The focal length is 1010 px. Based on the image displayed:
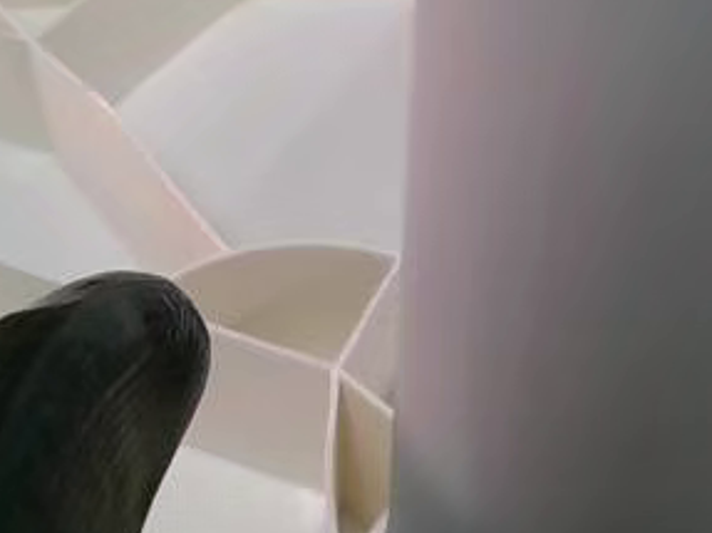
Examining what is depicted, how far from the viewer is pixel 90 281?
0.090m

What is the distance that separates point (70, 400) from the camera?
0.235 ft

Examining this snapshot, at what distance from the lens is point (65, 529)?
0.221ft

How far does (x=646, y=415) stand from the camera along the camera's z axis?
5.8cm

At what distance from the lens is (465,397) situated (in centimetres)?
6.4

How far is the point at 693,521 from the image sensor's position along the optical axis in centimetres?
6.1

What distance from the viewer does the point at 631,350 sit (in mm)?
56

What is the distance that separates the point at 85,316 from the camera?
81mm
